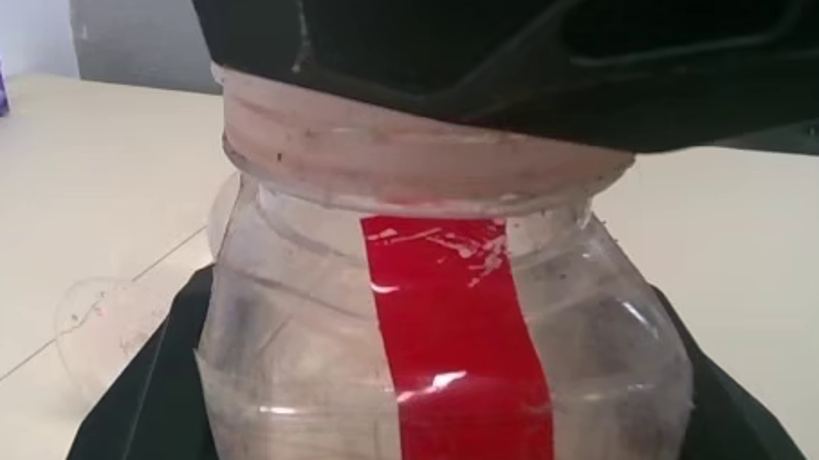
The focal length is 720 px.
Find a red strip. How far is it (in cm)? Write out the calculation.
Location: (469, 379)
Opposite edges: (401, 434), (551, 416)
Size in pixels = √((551 - 401)² + (434 - 416)²) = 151 px
Actual size ≈ 1.2 cm
Distance from the camera = focal length × actual size / size in pixels = 720 × 1.2 / 151 = 5.7 cm
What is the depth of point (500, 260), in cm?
6.2
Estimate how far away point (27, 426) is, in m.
0.28
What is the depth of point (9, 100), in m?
0.70
